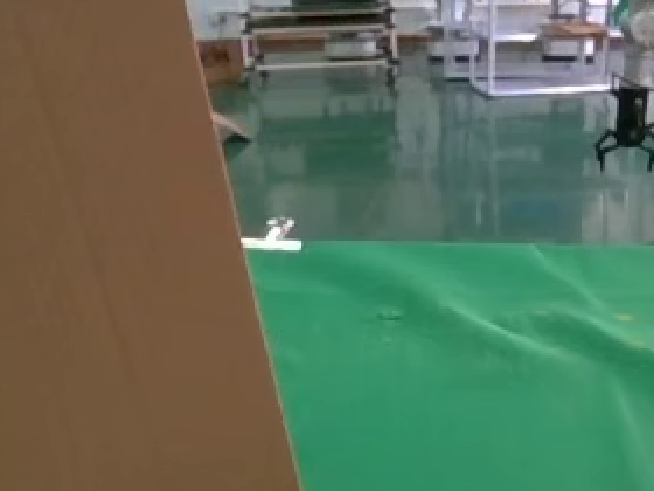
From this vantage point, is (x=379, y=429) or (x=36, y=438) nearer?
(x=36, y=438)

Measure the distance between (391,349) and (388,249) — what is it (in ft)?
0.691

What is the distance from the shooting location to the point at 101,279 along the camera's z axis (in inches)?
13.13

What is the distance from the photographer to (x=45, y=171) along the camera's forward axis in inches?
12.66

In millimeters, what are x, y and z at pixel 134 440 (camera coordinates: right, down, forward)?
(-70, 73, 349)

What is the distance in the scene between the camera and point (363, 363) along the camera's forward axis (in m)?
0.651

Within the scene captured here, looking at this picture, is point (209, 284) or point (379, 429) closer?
point (209, 284)

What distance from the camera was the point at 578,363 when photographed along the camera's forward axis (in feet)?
2.028

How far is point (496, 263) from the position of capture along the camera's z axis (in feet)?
2.666

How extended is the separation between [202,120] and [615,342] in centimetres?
41.7

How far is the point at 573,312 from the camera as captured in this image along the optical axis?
0.698 meters

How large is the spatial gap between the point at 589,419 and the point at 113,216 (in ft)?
1.117

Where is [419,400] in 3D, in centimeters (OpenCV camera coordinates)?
(6.0, 10.1, 59.0)

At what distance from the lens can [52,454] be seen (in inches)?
13.52

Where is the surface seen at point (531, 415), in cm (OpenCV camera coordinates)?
(12.8, 10.6, 56.0)

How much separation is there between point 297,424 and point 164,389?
240 millimetres

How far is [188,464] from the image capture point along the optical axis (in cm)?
35.6

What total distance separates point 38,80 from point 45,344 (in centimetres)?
8.9

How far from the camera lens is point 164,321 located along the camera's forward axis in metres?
0.341

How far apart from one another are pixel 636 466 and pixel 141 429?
0.949ft
